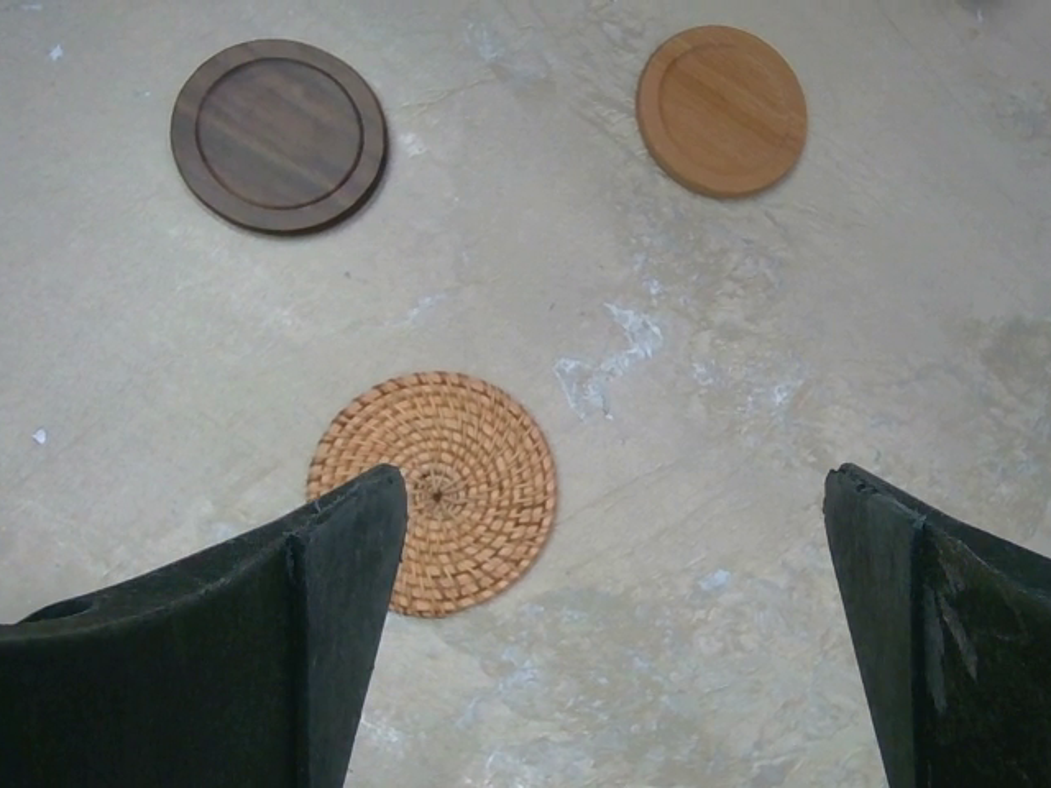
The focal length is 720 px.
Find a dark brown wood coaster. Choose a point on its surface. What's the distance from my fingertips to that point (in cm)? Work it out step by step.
Where the fingertips would meet: at (614, 478), depth ≈ 15.0 cm
Dark brown wood coaster: at (278, 130), depth ≈ 31.5 cm
Ahead = object depth − fingertip depth = 31.5 − 15.0 = 16.5 cm
Right of the fingertips ≈ -15.2 cm
Down from the fingertips ≈ -13.8 cm
Distance = √(ahead² + right² + down²) = √(16.5² + (-15.2)² + (-13.8)²) = 26.3 cm
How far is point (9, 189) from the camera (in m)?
0.295
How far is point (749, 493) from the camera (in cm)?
35.0
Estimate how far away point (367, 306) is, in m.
0.321
